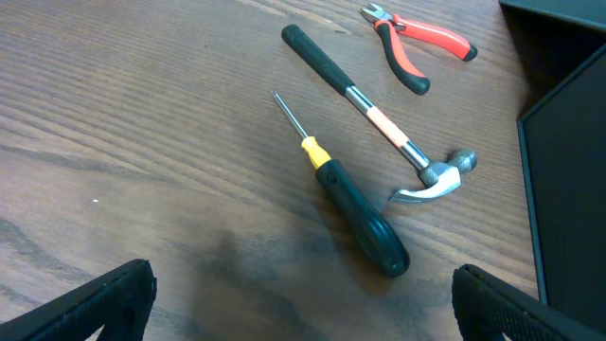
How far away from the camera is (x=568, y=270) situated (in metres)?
0.17

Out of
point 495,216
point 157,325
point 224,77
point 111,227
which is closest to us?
point 157,325

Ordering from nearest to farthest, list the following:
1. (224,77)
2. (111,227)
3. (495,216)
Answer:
(111,227)
(495,216)
(224,77)

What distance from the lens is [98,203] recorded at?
0.591ft

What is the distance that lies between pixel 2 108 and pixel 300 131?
20.0cm

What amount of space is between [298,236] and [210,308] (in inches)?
2.39

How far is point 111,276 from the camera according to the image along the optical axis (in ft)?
0.26

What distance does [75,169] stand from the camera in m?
0.19

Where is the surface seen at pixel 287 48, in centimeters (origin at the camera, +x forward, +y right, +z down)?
(25.6, -1.5, -10.2)

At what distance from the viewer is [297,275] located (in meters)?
0.17

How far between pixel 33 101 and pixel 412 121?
26.9 cm

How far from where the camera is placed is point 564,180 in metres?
0.18

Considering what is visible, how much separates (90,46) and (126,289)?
234 millimetres

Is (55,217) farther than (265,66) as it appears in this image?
No

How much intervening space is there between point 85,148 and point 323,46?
0.632 feet

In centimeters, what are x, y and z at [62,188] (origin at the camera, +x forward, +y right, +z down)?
(18.2, -14.6, 1.0)

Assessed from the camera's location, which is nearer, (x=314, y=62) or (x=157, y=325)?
(x=157, y=325)

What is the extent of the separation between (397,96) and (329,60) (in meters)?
0.06

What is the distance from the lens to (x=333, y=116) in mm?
228

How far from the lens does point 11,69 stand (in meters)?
0.22

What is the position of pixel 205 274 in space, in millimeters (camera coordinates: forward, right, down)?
(168, -54, 56)

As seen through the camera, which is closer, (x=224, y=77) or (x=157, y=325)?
(x=157, y=325)

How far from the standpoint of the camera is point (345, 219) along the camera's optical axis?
18.2cm
